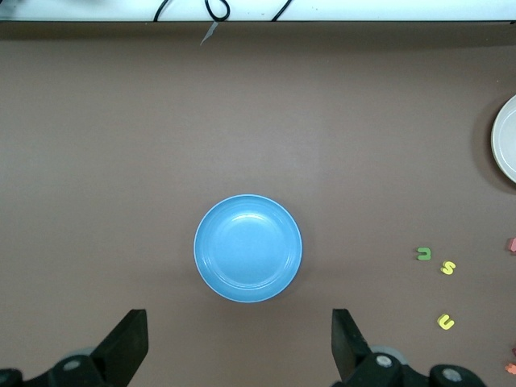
Is the blue plate at (247, 246) positioned less than 30 cm from the arm's fingertips? Yes or no? no
